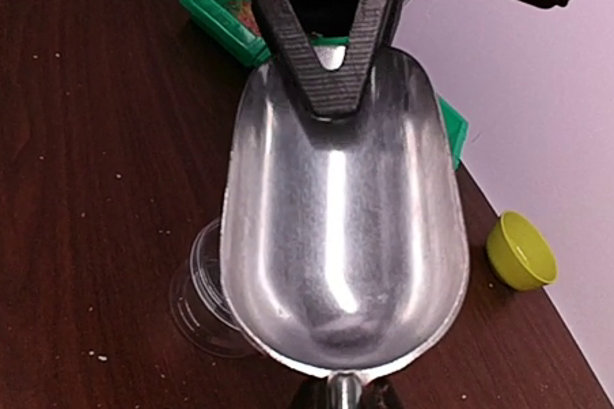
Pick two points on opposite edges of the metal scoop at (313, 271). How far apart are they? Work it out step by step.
Physical span ≈ 6.2 cm
Endpoints: (223, 283), (467, 252)
Span in the image = √((467 - 223)² + (283 - 252)²) = 246 px
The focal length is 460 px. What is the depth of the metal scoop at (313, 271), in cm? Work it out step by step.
Distance from the camera = focal length · physical span / span in the image = 460 · 6.2 / 246 = 11.6 cm
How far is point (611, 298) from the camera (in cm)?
54.5
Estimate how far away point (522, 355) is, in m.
0.46
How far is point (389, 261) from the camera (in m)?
0.12
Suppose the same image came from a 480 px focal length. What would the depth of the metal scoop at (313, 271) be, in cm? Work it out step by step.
Distance from the camera = focal length · physical span / span in the image = 480 · 6.2 / 246 = 12.1 cm
